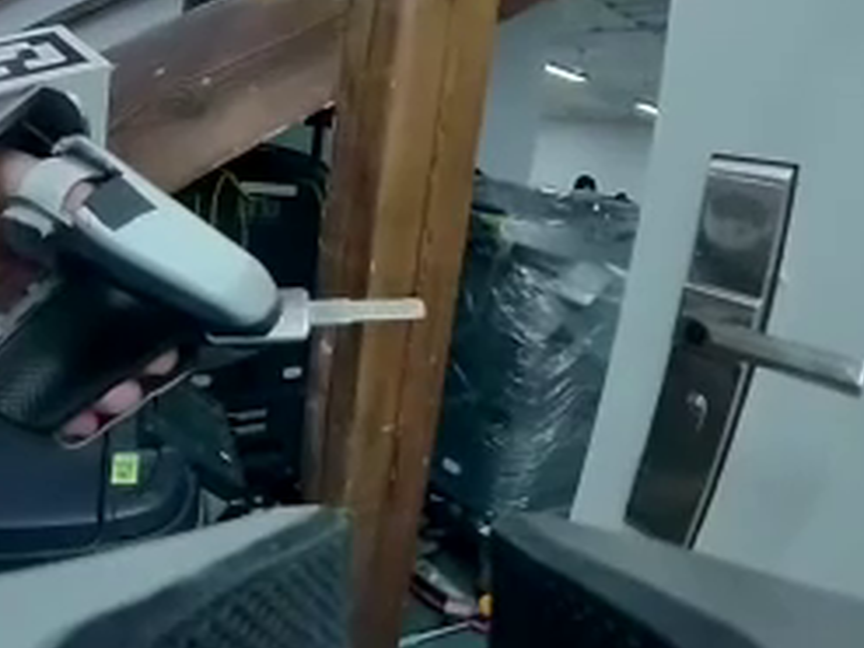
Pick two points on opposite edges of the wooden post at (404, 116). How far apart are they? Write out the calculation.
Physical span ≈ 18.0 cm
Edges: (342, 108), (477, 127)
Span in pixels = √((477 − 342)² + (127 − 108)²) = 136 px
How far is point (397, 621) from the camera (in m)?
0.849
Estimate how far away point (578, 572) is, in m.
0.080
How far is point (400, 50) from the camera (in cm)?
60.2
